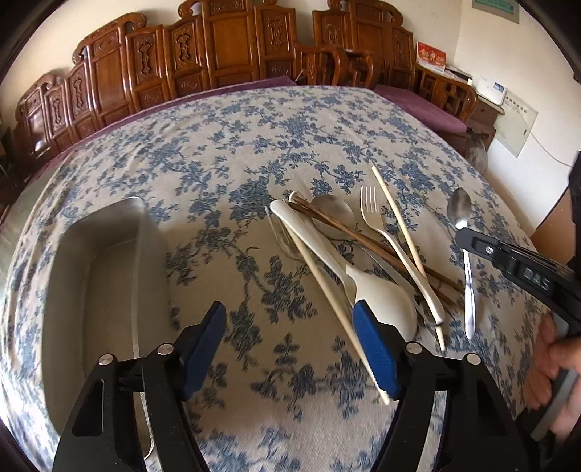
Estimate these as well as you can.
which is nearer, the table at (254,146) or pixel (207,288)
pixel (207,288)
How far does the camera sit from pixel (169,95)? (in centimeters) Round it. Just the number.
85
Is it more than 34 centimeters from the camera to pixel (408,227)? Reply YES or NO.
NO
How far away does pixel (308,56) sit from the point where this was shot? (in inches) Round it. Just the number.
28
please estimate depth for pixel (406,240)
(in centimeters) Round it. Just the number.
19
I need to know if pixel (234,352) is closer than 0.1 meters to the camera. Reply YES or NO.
NO
